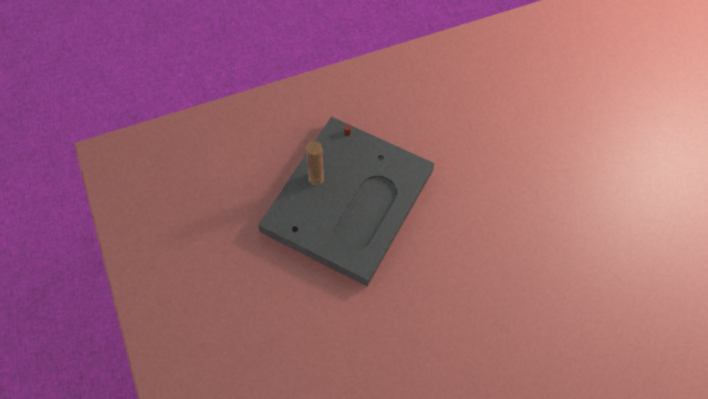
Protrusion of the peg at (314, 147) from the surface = 6.3 centimetres
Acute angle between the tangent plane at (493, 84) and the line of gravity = 90°
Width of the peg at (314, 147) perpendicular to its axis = 1.6 centimetres
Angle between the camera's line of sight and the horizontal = 61°
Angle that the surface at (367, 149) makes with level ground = 0°
